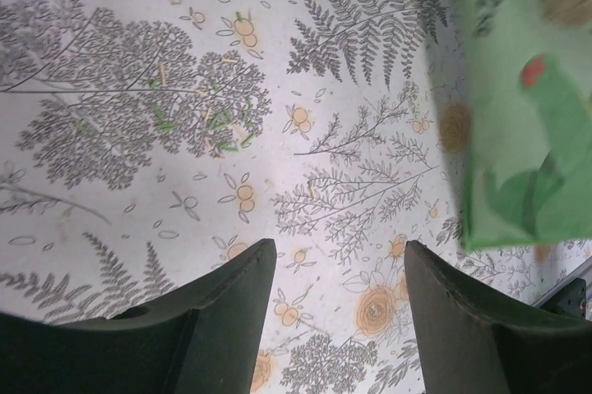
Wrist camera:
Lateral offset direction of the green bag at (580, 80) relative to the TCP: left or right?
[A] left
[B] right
[B]
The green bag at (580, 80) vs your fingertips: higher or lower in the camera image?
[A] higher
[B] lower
[A]
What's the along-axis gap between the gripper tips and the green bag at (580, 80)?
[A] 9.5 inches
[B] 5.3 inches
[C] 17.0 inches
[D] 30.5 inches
[B]
